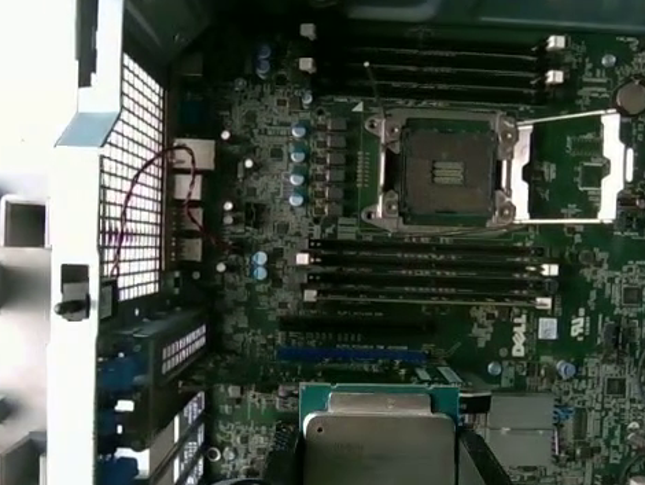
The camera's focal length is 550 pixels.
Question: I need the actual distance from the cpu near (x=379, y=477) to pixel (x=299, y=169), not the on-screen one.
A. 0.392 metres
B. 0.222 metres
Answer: B.

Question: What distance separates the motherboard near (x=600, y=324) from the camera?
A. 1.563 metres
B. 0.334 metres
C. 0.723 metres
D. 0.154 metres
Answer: B.

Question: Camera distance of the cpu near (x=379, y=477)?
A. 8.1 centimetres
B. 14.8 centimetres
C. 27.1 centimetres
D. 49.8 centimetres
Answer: B.

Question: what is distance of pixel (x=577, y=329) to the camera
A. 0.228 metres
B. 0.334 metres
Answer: B.

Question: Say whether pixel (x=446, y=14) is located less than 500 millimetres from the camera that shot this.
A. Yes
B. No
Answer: A.

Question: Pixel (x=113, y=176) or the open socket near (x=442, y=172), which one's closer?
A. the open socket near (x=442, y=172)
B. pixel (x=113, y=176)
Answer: B.

